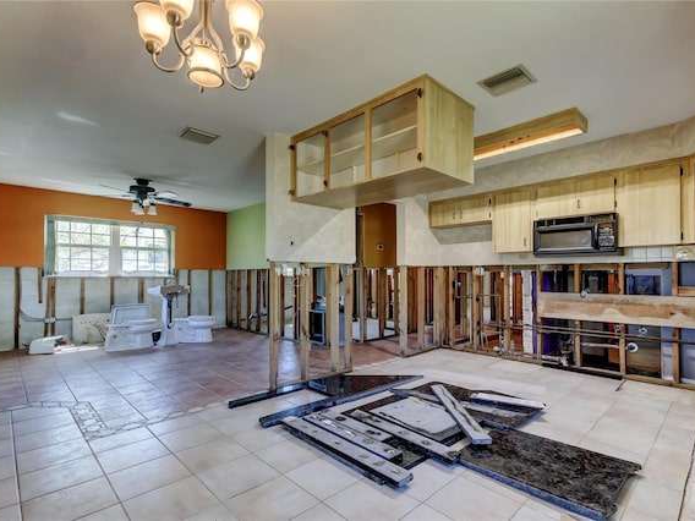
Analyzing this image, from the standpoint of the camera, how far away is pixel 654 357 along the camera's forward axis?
4.30 metres

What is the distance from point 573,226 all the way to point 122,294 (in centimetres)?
795

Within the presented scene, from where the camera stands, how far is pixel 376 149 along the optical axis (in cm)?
342

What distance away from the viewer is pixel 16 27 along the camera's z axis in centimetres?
228

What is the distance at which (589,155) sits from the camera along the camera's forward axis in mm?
4375

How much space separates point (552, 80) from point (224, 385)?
437 cm

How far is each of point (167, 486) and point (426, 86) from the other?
321cm

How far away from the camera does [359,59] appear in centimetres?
262

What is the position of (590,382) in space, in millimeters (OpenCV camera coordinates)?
(2784, 1394, 4167)

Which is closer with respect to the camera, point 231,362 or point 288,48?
point 288,48

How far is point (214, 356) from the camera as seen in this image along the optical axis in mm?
5766

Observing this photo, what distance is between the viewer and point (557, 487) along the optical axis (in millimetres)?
2060

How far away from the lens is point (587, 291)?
15.4 ft

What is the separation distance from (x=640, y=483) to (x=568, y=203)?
3.34 meters

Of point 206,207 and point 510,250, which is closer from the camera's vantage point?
point 510,250

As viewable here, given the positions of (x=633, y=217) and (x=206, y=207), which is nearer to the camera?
(x=633, y=217)

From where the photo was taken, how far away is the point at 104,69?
9.02 ft

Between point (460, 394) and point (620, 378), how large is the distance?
85.4 inches

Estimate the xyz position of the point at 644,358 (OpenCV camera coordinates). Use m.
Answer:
(3.58, 1.19, 4.38)

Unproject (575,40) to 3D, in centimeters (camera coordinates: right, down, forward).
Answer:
(151, -145, 241)

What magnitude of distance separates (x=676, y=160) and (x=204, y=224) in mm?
8368

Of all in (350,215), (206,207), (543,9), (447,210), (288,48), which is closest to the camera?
(543,9)

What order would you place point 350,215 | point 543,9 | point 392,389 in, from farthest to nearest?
point 350,215
point 392,389
point 543,9
